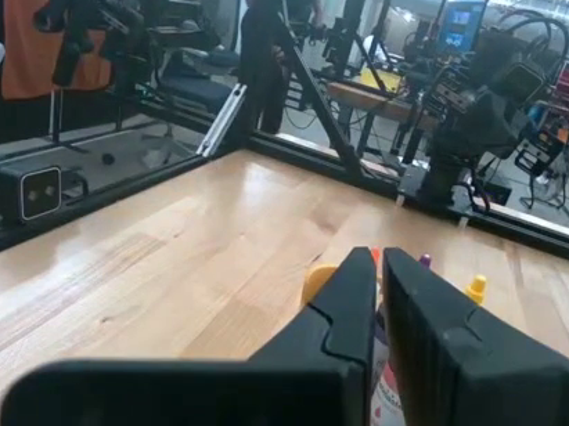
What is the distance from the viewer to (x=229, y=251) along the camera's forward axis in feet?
1.573

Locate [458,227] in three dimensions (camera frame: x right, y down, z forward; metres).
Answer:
(0.280, 0.023, 0.703)

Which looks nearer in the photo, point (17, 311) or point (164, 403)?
point (164, 403)

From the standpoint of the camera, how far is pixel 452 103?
543mm

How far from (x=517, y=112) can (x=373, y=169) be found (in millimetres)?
338

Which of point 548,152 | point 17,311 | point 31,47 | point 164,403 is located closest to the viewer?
point 164,403

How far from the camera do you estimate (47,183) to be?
0.434 metres

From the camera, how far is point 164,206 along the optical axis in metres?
0.541

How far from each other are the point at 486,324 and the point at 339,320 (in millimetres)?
23

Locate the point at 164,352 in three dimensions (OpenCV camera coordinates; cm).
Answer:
(-8.4, 9.8, 33.2)

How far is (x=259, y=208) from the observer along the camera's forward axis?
0.598 meters

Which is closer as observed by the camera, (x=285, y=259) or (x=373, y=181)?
(x=285, y=259)

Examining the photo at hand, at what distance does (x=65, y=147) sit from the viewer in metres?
2.930

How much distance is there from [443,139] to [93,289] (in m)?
0.538

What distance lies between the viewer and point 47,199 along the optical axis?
437 mm

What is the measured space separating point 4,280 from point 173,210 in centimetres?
19.7

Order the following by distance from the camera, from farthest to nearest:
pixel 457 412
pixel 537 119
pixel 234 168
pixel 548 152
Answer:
pixel 234 168
pixel 537 119
pixel 548 152
pixel 457 412

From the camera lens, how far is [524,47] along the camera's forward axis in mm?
555

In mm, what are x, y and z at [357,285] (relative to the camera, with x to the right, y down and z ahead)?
(14, 13, 83)

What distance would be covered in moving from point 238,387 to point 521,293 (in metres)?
0.588

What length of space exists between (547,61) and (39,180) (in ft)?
1.966

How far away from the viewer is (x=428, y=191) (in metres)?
0.727
